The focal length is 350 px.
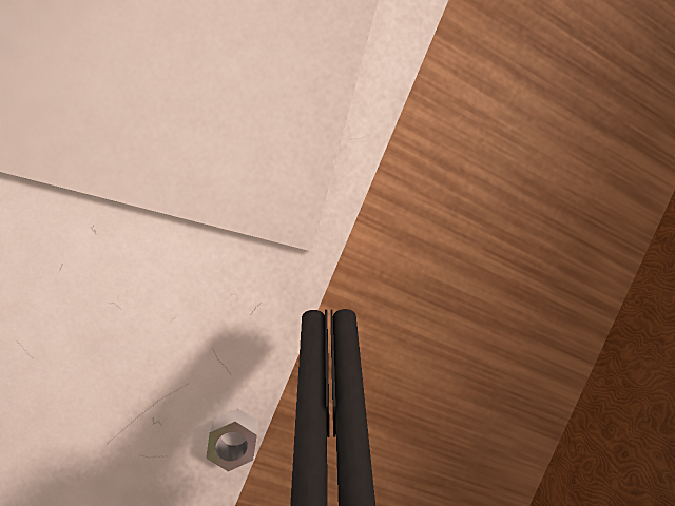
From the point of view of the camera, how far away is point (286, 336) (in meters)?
0.128

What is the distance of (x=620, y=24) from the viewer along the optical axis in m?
0.139

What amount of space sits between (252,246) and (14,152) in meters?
0.076

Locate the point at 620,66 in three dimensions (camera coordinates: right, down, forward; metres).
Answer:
(0.115, -0.076, 0.141)

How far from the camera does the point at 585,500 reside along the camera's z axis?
256mm

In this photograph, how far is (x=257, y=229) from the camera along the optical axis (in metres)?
0.119

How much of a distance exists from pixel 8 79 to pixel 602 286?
0.227m

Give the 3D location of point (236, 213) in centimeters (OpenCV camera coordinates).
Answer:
(-3.4, -1.3, 11.8)

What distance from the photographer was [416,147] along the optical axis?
13.0cm

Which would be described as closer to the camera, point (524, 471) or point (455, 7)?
point (455, 7)

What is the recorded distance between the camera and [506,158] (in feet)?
0.447

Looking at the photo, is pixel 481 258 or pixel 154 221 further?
pixel 481 258

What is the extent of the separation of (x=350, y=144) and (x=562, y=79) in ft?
0.296

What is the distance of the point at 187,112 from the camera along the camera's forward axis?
112 mm

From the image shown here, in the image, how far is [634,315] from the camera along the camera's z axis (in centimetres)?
27.7

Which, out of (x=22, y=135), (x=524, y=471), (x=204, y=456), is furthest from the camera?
(x=524, y=471)

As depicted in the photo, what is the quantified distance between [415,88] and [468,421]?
13.5cm
